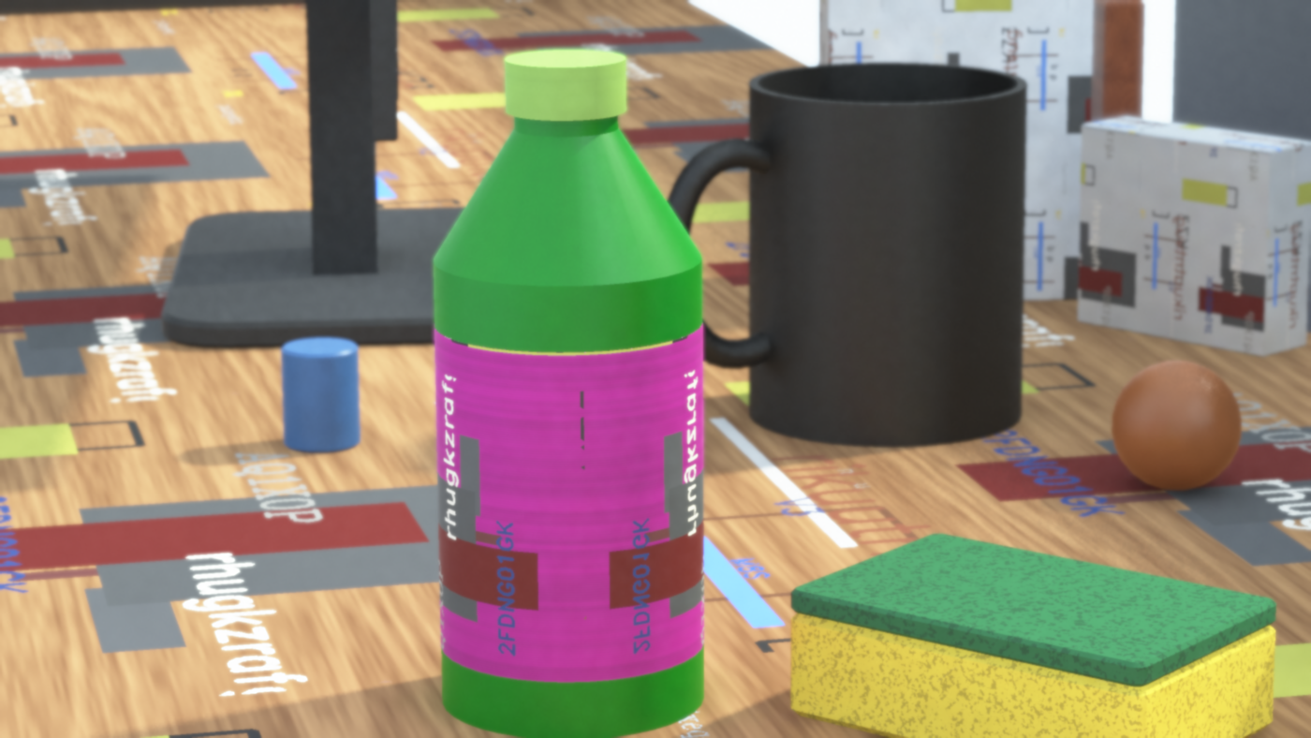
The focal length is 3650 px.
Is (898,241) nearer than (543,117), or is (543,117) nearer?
(543,117)

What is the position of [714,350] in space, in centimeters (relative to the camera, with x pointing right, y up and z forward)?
(1.9, 0.6, 118.6)

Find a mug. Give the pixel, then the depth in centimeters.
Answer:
(878, 251), 116.4 centimeters

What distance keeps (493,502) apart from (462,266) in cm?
5.8

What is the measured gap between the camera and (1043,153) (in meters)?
1.381

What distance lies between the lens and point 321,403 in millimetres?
1172

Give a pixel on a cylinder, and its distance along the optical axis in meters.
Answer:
(320, 395), 1.171 meters

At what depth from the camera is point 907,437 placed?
1178mm

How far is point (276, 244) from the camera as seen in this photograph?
1459mm

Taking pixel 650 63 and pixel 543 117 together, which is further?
pixel 650 63

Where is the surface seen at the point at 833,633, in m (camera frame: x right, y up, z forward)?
(0.044, -0.066, 0.904)

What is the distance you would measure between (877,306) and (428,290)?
0.257m

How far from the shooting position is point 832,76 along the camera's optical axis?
4.057 feet

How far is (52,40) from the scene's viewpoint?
2097 mm

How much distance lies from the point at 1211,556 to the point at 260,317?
0.415 m

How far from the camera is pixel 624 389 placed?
88.4cm

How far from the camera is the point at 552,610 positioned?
35.19 inches

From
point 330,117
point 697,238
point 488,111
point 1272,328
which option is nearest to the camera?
point 1272,328

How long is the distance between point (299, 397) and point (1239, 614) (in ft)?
1.270
